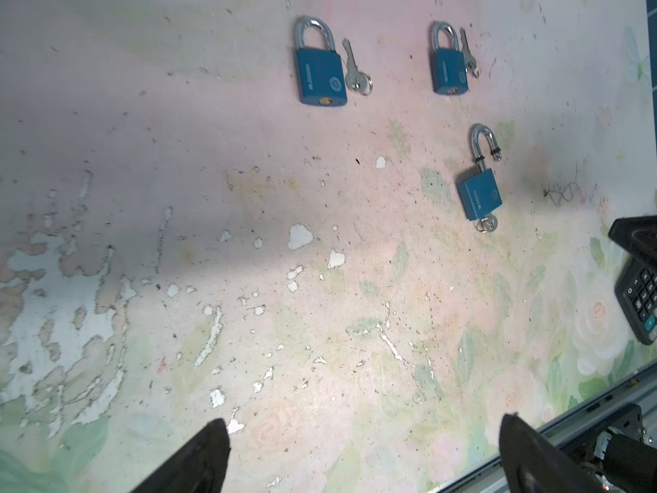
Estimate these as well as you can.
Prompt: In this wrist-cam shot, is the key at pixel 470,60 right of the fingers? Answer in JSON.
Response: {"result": true}

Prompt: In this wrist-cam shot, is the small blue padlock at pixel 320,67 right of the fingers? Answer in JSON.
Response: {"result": false}

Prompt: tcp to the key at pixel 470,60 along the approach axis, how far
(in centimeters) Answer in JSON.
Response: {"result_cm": 29.6}

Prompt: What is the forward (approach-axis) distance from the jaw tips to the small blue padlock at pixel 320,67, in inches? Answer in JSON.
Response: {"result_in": 7.9}

